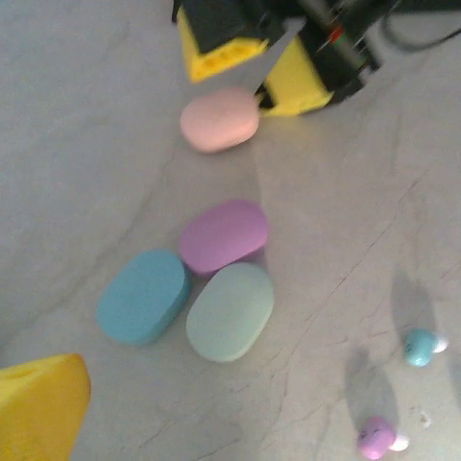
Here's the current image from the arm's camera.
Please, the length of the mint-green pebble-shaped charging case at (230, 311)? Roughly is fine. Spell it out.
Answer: Fifty-nine millimetres.
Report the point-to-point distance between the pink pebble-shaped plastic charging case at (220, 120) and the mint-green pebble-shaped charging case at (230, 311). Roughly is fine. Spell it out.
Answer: One hundred forty-four millimetres.
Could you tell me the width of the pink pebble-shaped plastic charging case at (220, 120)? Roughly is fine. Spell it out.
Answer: Fifty-nine millimetres.
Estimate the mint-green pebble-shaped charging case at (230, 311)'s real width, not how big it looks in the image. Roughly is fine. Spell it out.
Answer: Forty-two millimetres.
